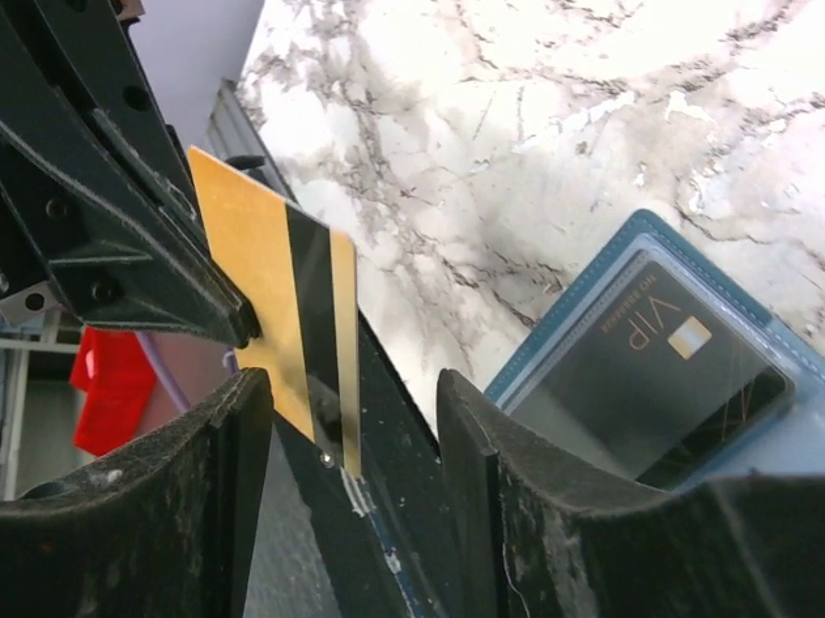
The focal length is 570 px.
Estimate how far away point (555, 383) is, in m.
0.21
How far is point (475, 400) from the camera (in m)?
0.12
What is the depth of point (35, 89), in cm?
15.5
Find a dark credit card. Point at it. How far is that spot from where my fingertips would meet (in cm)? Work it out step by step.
Where the fingertips would meet: at (352, 380), depth: about 14.9 cm
Dark credit card: at (659, 383), depth: about 17.6 cm
Ahead = object depth - fingertip depth = 17.6 - 14.9 = 2.7 cm
Right of the fingertips: about 9.5 cm
Down from the fingertips: about 0.5 cm
Distance = sqrt(ahead^2 + right^2 + down^2) = sqrt(2.7^2 + 9.5^2 + 0.5^2) = 9.9 cm
